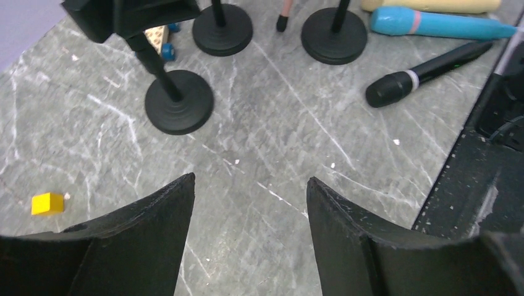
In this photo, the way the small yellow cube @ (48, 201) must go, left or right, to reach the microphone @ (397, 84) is right.
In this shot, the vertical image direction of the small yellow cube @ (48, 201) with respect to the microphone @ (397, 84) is down.
